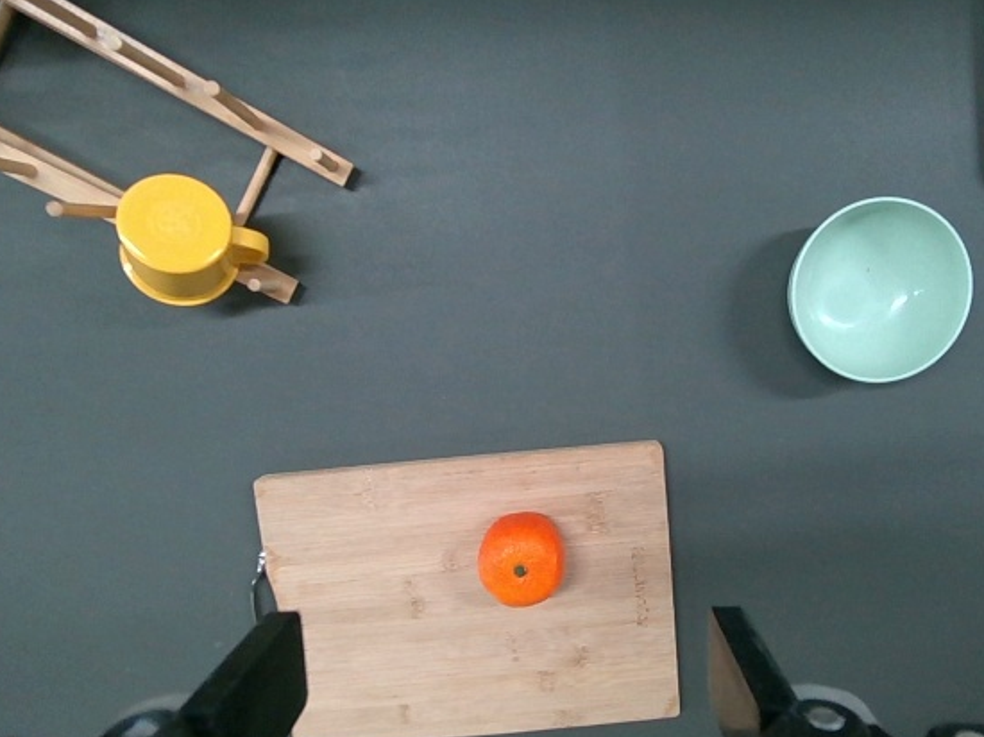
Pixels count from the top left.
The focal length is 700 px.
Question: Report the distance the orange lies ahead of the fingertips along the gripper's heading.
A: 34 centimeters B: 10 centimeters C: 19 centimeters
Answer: A

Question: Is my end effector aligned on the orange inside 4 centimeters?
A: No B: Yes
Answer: A

